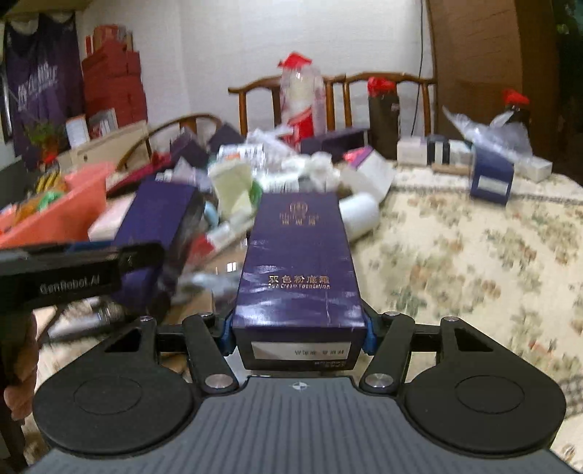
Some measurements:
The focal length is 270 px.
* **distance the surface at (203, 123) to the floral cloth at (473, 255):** 62.0 in
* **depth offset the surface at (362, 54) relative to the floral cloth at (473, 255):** 37.0 in
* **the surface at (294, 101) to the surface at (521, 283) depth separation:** 13.5 in
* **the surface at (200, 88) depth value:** 54.8 in
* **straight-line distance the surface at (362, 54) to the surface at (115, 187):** 51.2 in
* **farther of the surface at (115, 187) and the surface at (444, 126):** The surface at (444, 126)
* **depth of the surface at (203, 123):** 56.9 in
